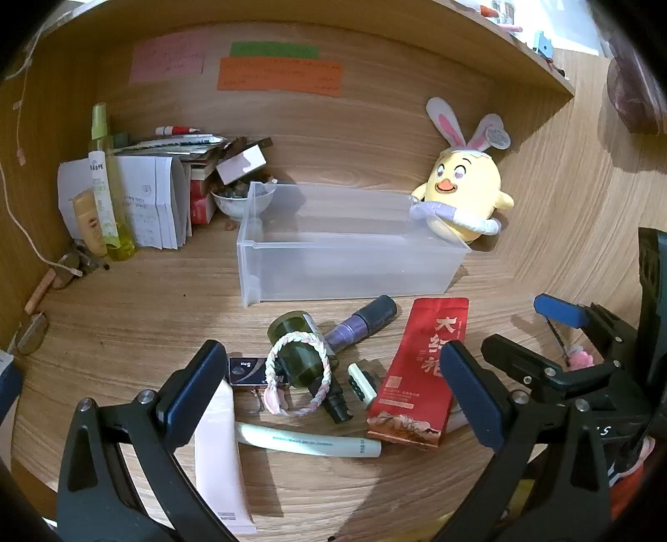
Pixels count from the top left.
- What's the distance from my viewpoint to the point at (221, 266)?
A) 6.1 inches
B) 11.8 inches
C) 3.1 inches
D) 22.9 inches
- B)
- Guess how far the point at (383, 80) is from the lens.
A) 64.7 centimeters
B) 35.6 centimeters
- B)
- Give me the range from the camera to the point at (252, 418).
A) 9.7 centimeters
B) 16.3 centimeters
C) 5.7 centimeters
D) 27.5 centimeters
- B)
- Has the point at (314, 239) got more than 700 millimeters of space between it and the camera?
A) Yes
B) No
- B)
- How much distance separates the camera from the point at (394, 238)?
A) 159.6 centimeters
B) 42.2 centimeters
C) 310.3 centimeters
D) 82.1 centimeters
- B)
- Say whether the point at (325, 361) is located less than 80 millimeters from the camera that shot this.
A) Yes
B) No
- B)
